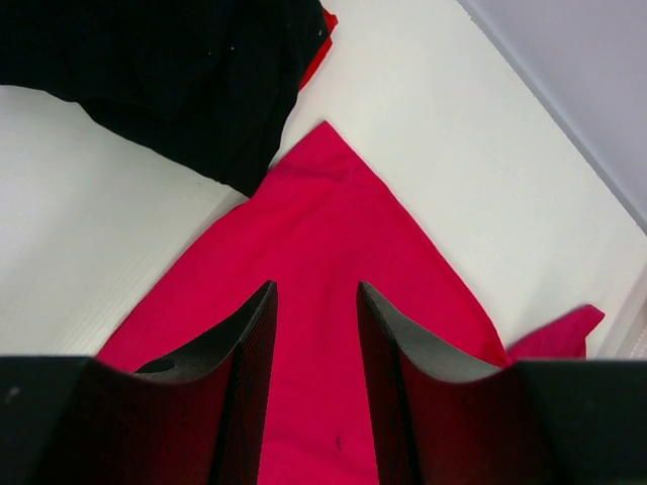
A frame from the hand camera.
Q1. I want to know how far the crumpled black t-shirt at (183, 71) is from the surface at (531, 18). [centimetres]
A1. 46.2

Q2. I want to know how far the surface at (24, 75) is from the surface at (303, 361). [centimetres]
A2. 36.6

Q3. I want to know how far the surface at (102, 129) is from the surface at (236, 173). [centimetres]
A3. 13.2

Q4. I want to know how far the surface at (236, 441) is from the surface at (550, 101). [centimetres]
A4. 67.3

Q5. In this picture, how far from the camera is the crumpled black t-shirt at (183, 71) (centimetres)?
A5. 30.3

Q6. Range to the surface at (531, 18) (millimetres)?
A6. 513

